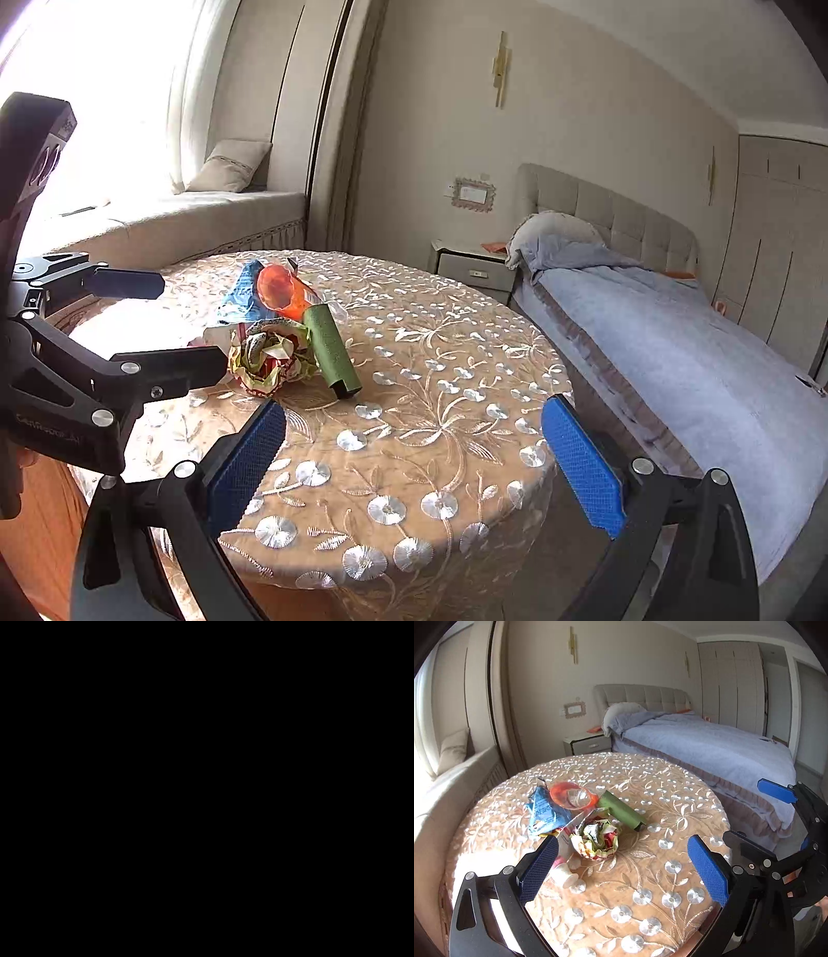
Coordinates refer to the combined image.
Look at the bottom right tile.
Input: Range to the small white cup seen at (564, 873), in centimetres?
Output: 17.7 cm.
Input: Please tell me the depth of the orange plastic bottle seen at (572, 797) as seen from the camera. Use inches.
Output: 9.7 in.
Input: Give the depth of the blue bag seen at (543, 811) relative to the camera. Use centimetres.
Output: 24.5 cm.
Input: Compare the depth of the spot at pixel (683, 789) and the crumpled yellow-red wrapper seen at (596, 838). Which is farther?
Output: The spot at pixel (683, 789).
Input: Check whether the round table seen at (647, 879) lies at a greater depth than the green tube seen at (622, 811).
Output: No.
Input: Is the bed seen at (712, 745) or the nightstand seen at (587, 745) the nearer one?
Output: The bed.
